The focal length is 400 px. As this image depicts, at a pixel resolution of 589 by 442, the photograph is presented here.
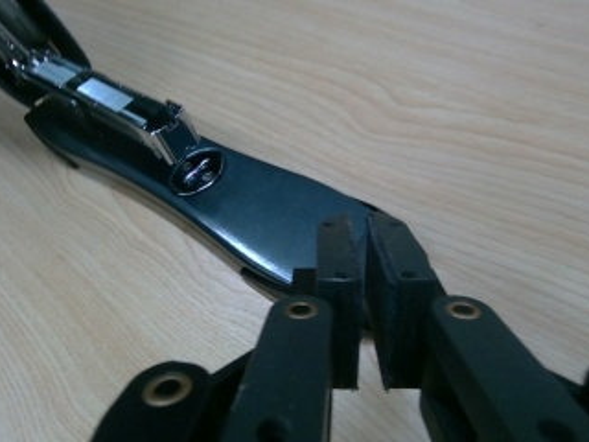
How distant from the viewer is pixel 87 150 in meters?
0.213

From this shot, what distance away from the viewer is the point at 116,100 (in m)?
0.184

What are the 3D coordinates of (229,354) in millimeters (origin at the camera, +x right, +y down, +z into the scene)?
(-24, 50, 152)

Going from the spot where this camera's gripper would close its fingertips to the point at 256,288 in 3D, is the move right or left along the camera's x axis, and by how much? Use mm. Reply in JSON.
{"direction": "left", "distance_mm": 33}

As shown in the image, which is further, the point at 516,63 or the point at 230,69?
the point at 230,69

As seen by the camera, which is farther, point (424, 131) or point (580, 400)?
point (424, 131)

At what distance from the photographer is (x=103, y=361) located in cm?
16.1

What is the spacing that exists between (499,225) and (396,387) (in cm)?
10.6

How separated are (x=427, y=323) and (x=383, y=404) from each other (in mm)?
75

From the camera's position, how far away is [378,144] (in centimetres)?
19.6

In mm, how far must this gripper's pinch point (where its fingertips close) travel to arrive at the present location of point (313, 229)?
45

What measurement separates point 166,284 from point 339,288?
11.9 centimetres

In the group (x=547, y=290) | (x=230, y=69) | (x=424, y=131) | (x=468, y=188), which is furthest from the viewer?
(x=230, y=69)

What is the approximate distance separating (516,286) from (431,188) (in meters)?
0.055

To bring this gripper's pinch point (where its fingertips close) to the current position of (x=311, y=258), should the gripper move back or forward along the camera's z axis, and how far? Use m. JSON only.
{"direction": "forward", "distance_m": 0.031}

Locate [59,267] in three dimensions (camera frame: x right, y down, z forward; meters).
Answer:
(-0.109, 0.022, 0.194)

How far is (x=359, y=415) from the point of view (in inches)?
5.09

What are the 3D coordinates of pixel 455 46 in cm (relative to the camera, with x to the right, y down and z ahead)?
(9.4, -10.2, 22.6)

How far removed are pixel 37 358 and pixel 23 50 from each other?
15.6 cm

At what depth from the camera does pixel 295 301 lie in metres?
0.072

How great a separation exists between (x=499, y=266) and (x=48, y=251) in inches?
8.02

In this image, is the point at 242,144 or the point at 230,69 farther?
the point at 230,69

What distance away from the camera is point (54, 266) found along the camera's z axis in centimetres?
19.6

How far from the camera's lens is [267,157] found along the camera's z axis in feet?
0.677

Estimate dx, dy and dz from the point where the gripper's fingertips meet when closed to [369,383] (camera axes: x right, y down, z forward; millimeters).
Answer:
(8, 49, 23)

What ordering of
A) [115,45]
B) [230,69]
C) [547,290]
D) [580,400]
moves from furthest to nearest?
[115,45]
[230,69]
[547,290]
[580,400]

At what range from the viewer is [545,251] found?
14.6 centimetres
